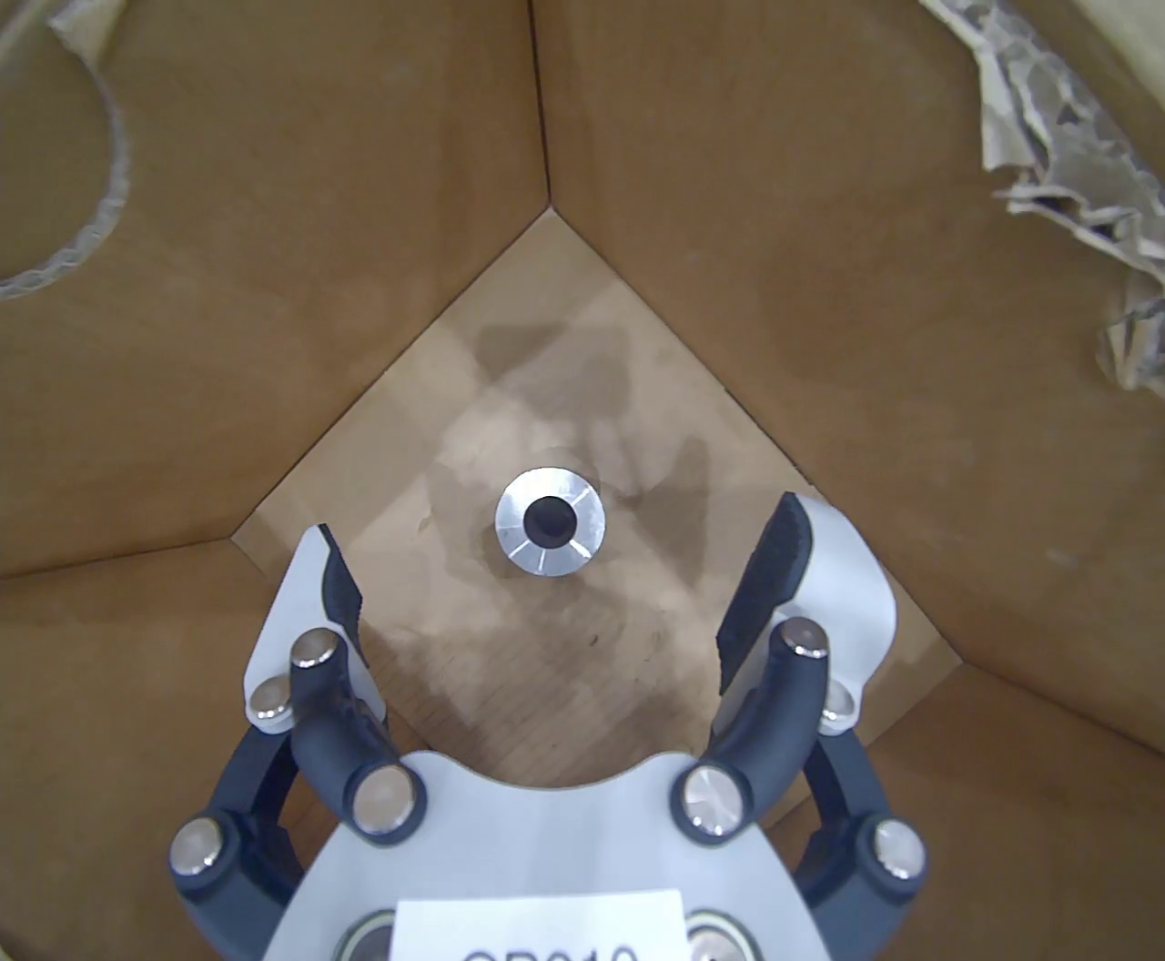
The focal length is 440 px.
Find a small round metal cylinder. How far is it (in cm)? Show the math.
Position in the image: (548, 519)
Endpoints: (495, 521), (604, 521)
Span in the image = 604 - 495 = 109 px
Real span ~ 3.8 cm
Distance from the camera = focal length * real span / span in the image = 440 * 3.8 / 109 = 15.3 cm
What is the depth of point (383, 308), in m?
0.168
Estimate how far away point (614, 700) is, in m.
0.209
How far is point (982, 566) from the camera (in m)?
0.133
